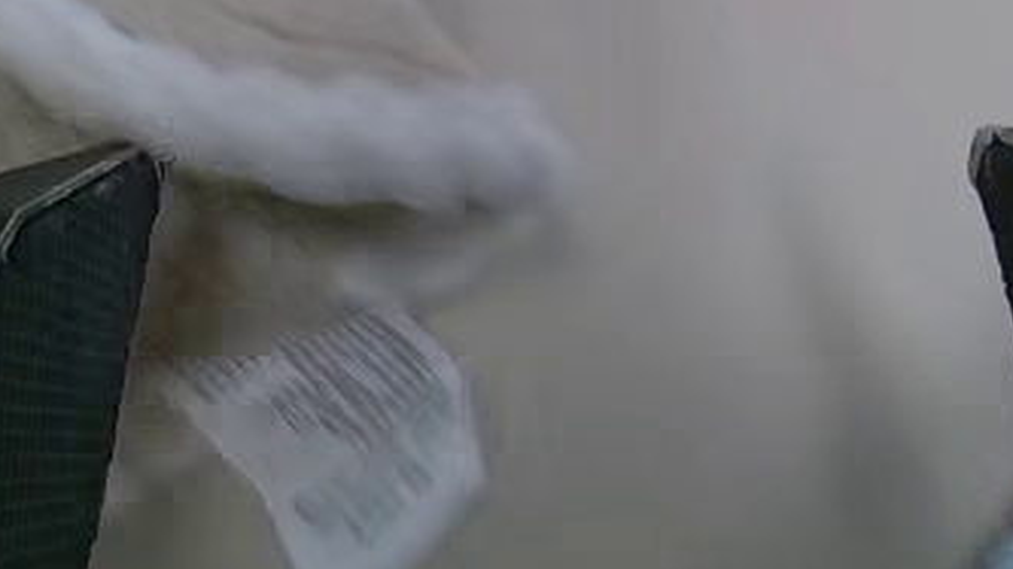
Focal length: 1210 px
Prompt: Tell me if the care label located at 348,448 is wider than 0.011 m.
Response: yes

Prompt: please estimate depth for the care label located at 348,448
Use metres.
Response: 0.13 m

